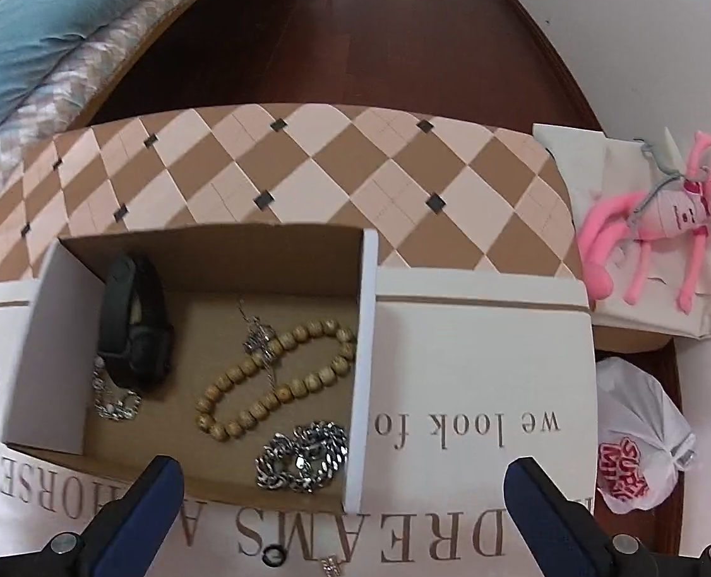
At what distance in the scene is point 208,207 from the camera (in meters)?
0.269

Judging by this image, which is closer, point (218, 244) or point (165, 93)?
point (218, 244)

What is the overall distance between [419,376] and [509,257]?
4.22 inches

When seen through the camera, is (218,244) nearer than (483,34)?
Yes

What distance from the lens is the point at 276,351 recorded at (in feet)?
0.701

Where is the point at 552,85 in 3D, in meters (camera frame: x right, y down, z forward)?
(0.704, -0.763, 1.141)

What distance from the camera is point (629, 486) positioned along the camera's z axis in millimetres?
416

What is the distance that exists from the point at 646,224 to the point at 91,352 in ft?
2.605

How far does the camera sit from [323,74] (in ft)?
3.537

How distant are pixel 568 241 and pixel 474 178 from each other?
8.6 centimetres

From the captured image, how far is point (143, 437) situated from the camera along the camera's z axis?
0.195 metres

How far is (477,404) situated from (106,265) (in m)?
0.237

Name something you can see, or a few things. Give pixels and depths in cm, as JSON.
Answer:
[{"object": "cardboard box", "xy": [42, 356], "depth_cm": 16.1}, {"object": "silver charm", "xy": [331, 565], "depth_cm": 16.7}, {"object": "black watch", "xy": [137, 325], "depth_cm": 18.5}]

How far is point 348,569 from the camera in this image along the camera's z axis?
16.7 cm

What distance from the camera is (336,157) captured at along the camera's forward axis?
0.290 m

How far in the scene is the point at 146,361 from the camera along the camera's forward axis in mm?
192

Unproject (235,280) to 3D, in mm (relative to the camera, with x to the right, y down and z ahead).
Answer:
(-69, -6, 220)

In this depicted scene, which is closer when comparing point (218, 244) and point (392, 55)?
point (218, 244)
